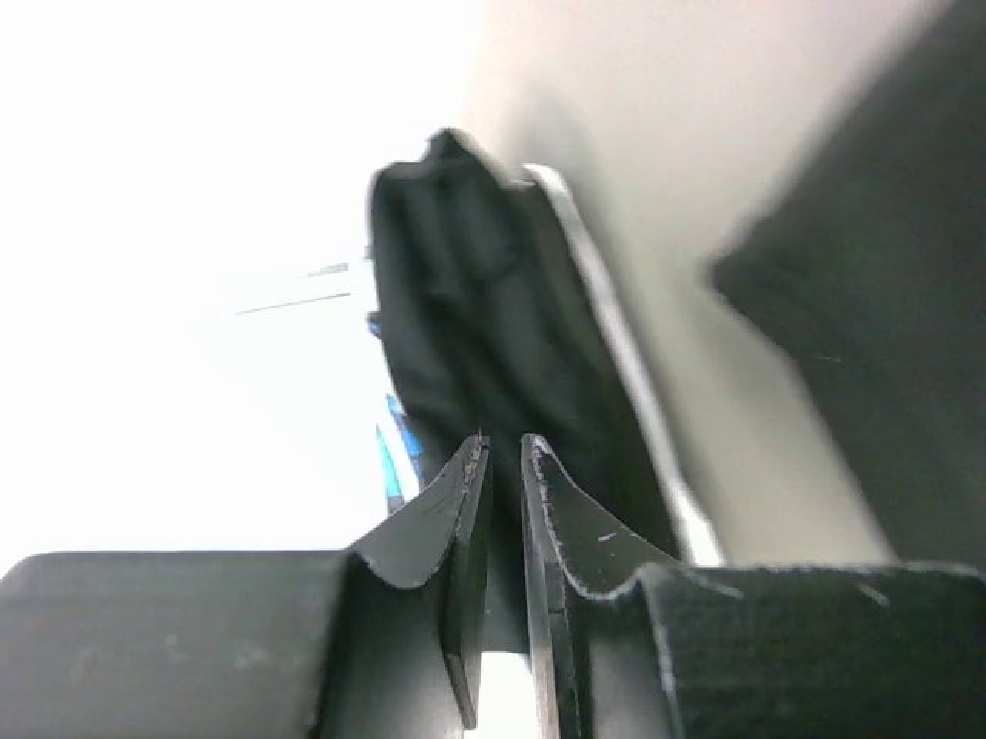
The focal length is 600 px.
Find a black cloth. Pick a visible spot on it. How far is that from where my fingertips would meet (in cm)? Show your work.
Where the fingertips would meet: at (504, 448), depth ≈ 14.9 cm
Black cloth: at (495, 347), depth ≈ 19.9 cm
Forward = object depth − fingertip depth = 19.9 − 14.9 = 5.0 cm
Right of the fingertips ≈ -0.3 cm
Down from the fingertips ≈ -2.7 cm
Straight-line distance = √(forward² + right² + down²) = √(5.0² + (-0.3)² + (-2.7)²) = 5.7 cm
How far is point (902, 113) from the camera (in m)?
0.113
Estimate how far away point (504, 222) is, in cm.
19.8
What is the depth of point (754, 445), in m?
0.178
